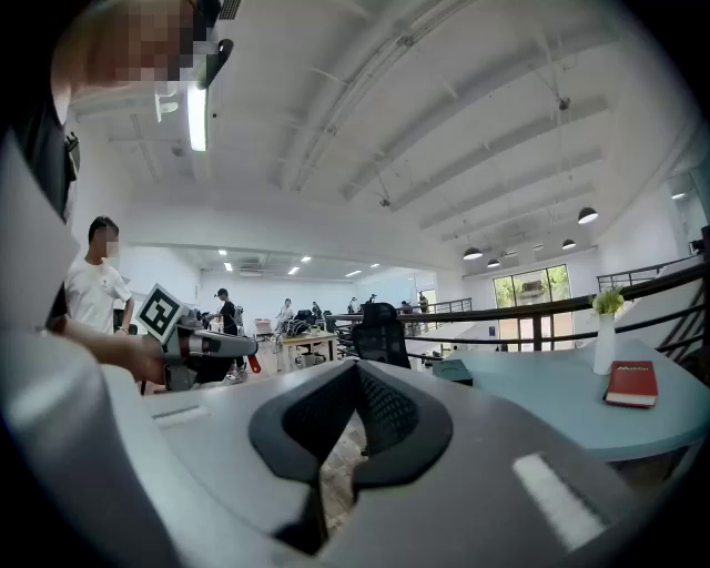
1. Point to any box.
[453, 373]
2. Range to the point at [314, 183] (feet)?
around 9.9 feet
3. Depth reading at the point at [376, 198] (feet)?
around 12.3 feet
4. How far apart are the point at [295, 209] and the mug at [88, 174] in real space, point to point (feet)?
can't see any mug
